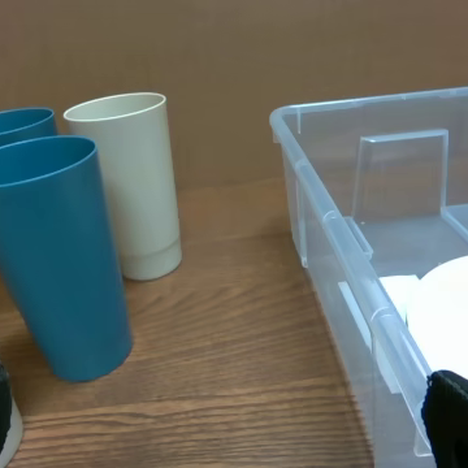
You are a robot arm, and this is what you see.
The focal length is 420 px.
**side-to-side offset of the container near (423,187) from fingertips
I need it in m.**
Close to 0.222 metres to the right.

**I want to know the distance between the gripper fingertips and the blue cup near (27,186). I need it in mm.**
The fingertips are 182 millimetres from the blue cup near (27,186).

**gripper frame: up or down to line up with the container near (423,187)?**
In the gripper's frame, the vertical direction toward the container near (423,187) is down.

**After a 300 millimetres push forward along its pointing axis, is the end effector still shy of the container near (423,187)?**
Yes

